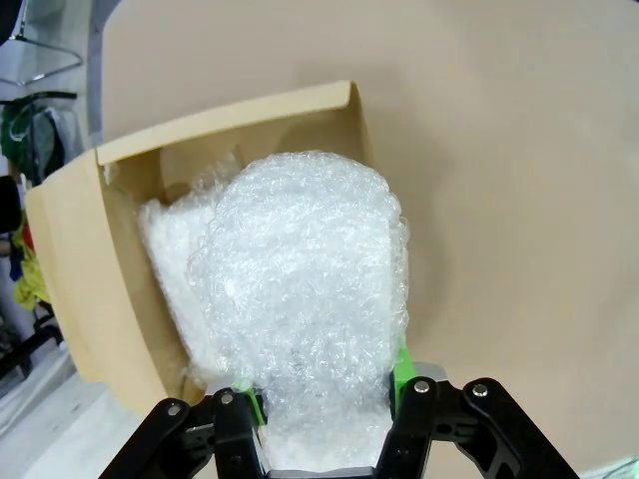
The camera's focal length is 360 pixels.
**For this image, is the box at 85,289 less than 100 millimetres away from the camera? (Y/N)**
N

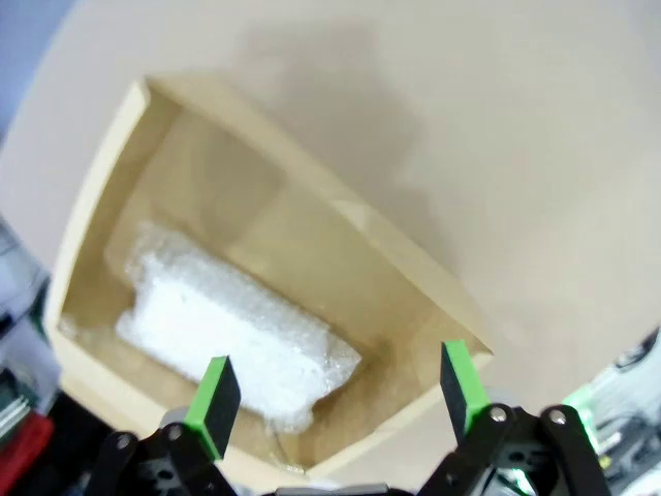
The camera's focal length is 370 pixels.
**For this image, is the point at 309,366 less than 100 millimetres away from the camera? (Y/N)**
N

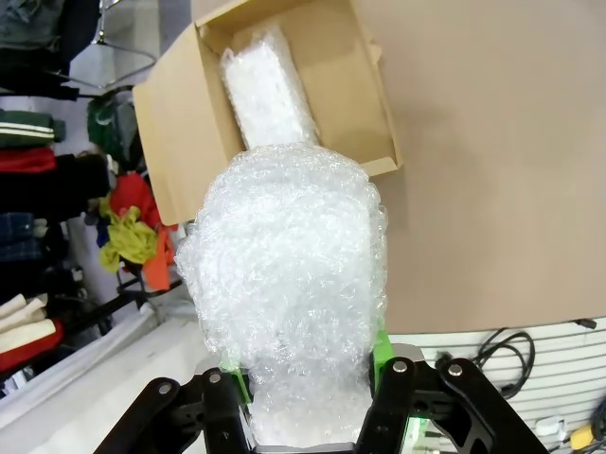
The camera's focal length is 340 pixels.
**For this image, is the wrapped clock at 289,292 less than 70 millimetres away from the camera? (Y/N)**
N

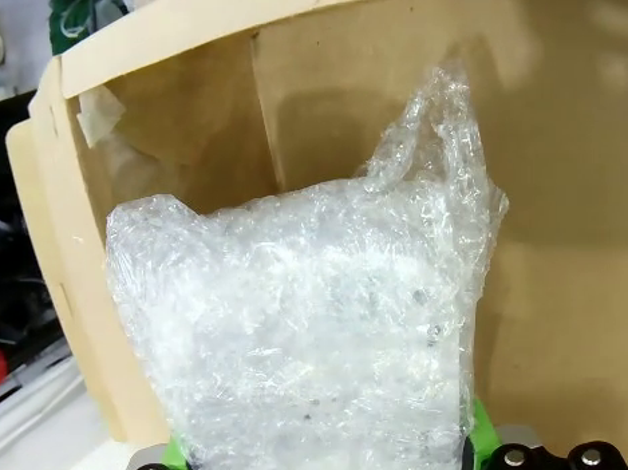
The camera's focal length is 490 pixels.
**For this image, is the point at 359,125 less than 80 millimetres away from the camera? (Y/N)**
N

